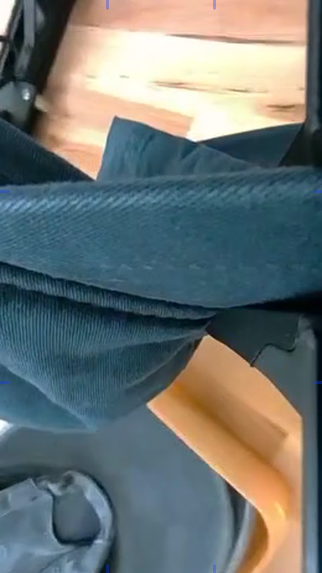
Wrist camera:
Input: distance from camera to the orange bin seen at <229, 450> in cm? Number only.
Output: 23.6
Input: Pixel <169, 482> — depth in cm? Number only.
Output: 25.5
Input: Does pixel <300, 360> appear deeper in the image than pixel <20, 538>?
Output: No.
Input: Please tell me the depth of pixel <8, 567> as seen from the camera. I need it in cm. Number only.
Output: 28.6
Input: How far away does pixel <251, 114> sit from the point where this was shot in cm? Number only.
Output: 30.4
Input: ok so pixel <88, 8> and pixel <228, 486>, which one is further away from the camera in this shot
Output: pixel <88, 8>
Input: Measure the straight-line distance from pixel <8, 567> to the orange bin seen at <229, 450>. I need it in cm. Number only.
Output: 20.4
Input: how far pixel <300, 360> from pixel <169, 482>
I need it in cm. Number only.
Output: 23.2
